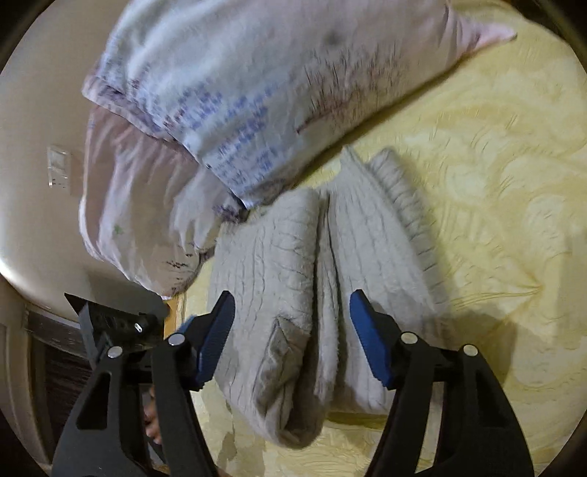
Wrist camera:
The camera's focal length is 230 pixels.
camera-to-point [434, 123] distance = 15.8 centimetres
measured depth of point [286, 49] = 14.4 centimetres
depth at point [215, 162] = 26.4 centimetres
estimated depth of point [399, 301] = 12.5 centimetres
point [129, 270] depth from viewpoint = 43.4 centimetres
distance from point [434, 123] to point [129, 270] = 62.0 centimetres
